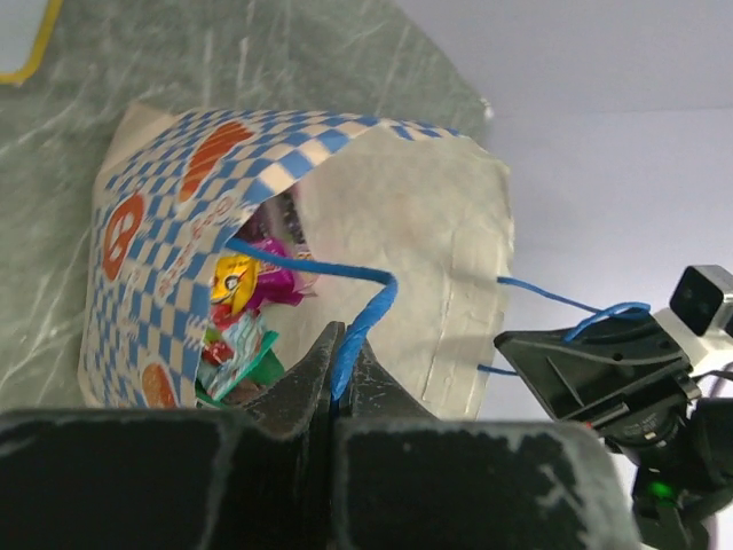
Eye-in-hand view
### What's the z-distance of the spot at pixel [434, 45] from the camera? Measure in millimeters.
732 millimeters

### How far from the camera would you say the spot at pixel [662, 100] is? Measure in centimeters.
75.4 centimeters

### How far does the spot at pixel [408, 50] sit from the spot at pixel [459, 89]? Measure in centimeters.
18.6 centimeters

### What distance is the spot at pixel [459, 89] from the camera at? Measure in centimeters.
82.6 centimeters

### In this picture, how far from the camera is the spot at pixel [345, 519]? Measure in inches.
1.2 inches

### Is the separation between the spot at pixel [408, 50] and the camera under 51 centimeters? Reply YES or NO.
NO

